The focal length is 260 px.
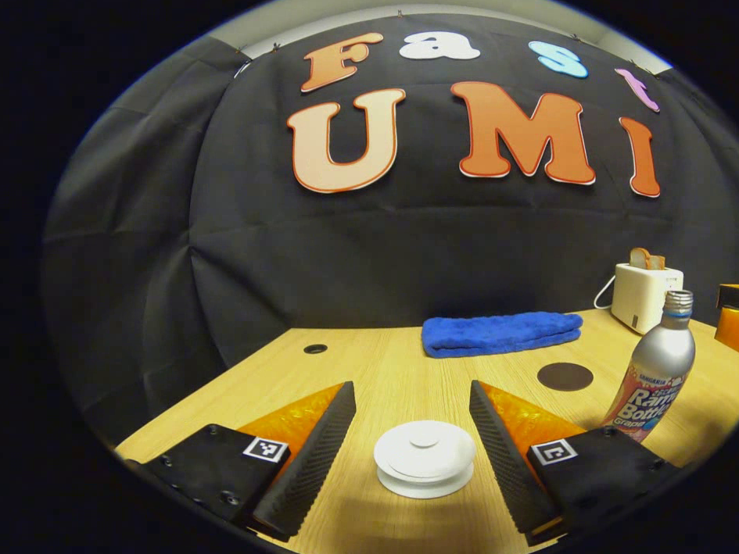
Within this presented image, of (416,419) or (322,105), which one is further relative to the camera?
(322,105)

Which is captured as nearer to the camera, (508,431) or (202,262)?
(508,431)

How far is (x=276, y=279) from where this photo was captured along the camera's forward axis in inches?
26.22

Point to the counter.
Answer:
[395,370]

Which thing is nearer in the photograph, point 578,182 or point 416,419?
point 416,419

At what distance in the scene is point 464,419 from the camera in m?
0.255

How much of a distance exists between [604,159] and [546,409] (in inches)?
27.92

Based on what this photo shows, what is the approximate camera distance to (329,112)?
1.775ft

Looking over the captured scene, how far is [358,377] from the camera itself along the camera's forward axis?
417mm

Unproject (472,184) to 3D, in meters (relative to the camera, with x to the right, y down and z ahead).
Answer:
(0.230, -0.248, 0.506)

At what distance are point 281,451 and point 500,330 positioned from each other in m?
0.513

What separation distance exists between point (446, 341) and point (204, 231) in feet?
2.401

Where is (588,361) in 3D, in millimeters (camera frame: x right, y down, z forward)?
(378, 173, 291)

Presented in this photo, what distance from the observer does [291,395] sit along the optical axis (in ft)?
1.167

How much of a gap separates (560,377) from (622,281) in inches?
15.74

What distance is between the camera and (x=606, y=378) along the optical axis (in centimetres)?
22.5

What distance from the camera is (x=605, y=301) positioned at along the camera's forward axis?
47.7cm

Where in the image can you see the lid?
(424, 456)

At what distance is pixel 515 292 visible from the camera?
0.552m
